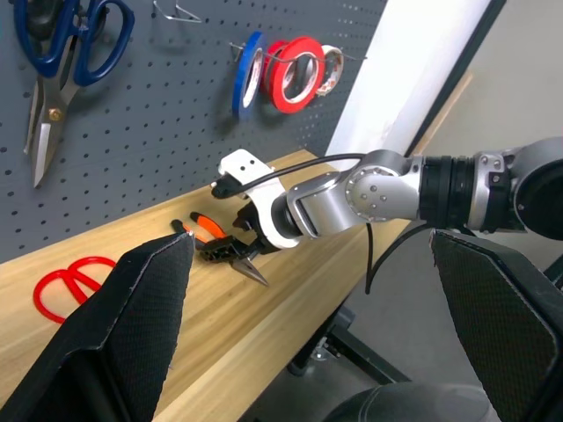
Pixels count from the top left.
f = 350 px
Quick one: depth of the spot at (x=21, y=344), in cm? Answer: Approximately 31.3 cm.
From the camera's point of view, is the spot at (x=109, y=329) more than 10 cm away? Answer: No.
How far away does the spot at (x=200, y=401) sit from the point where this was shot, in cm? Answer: Approximately 32.4 cm.
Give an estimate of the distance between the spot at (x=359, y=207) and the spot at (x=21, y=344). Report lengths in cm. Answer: Approximately 33.1 cm.
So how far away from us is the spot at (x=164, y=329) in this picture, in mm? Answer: Approximately 81 mm.
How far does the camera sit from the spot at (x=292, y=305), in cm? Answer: Approximately 44.4 cm.
